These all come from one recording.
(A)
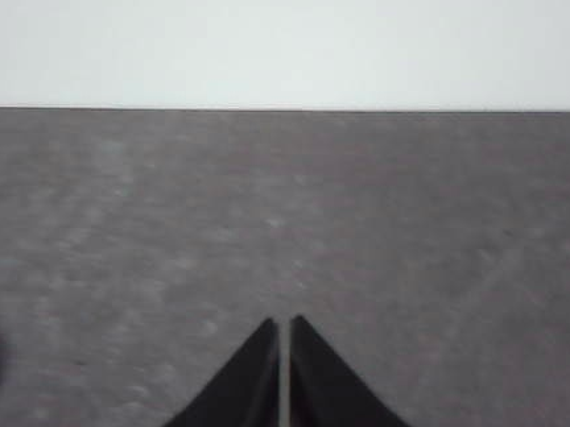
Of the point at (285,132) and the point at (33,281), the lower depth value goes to the point at (33,281).
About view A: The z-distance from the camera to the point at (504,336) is 0.37 m.
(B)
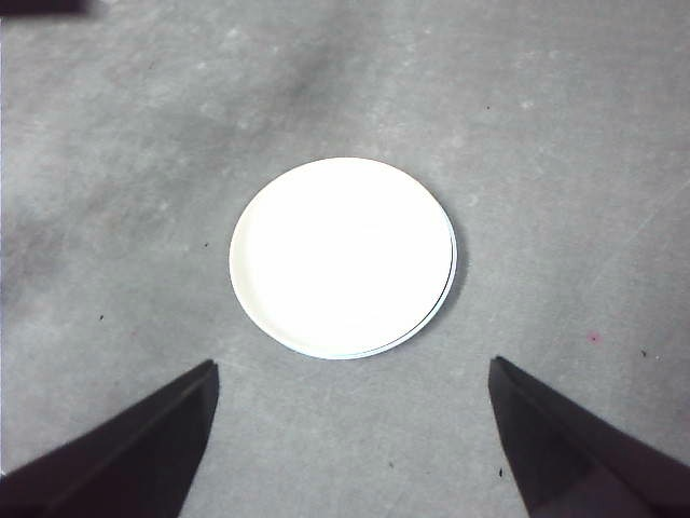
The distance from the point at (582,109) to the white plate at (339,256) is 0.30 m.
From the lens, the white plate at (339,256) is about 0.47 m away.
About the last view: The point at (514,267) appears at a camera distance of 0.44 m.
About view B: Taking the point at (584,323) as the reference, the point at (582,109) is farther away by 0.11 m.
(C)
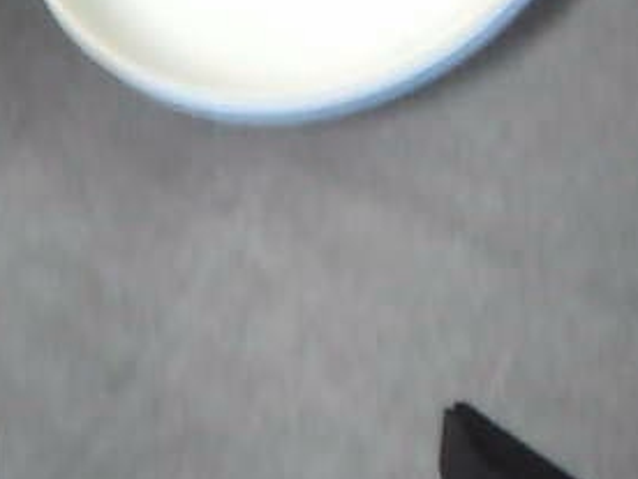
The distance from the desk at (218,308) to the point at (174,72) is 0.08 m.
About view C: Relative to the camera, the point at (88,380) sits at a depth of 0.36 m.
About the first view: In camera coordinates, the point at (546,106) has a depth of 0.71 m.
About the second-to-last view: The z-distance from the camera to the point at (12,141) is 0.63 m.
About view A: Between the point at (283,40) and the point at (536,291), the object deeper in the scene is the point at (283,40).
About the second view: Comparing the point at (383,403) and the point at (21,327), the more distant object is the point at (21,327).
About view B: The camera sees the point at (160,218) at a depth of 0.53 m.
